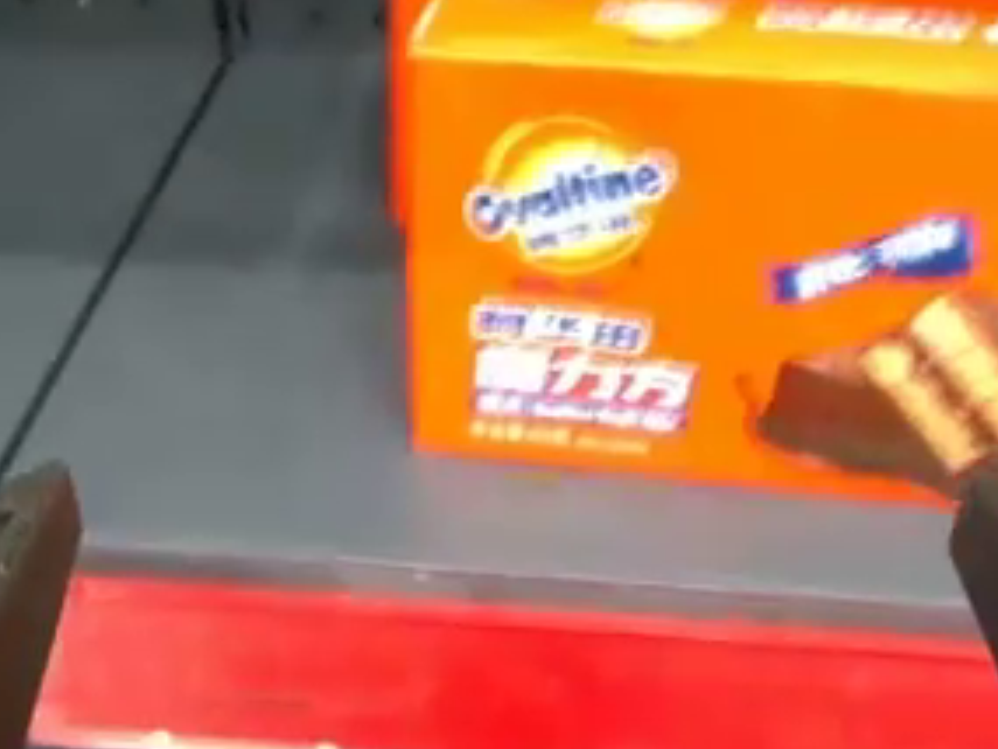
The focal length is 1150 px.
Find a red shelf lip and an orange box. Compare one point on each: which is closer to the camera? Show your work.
Red shelf lip: at (513, 694), depth ≈ 25.8 cm
Orange box: at (863, 250), depth ≈ 23.3 cm
Compare the depths: 23.3 < 25.8
Closer to the camera: orange box
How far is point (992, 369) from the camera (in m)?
0.247
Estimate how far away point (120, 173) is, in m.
0.396
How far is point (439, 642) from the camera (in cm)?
25.6
